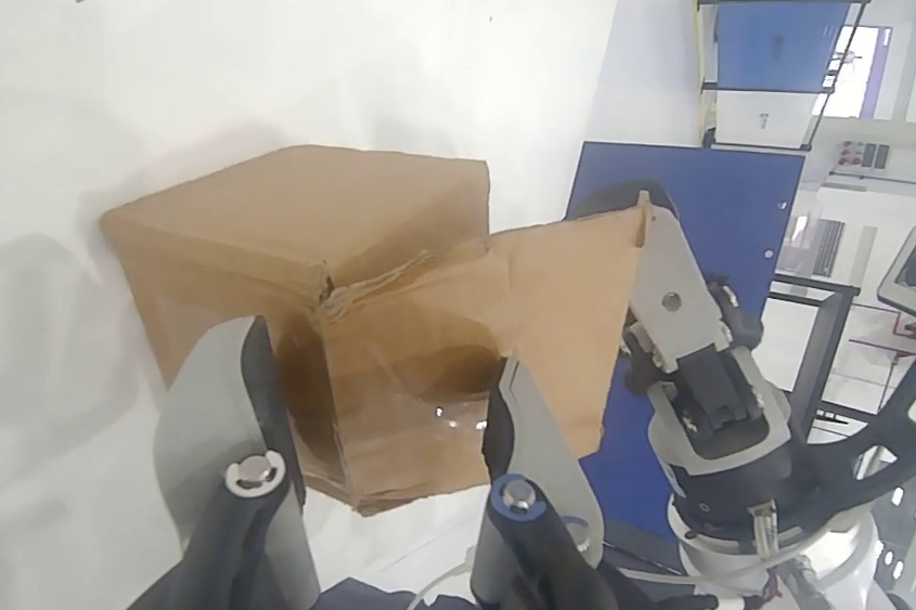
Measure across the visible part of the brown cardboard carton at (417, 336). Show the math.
Physical size ~ 14.6 cm
Edges: (125, 271), (609, 379)
Apparent size = sqrt((609 - 125)**2 + (379 - 271)**2) = 496 px
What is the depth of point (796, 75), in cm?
405.9
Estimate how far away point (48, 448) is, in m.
0.146
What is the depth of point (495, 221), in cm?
36.7
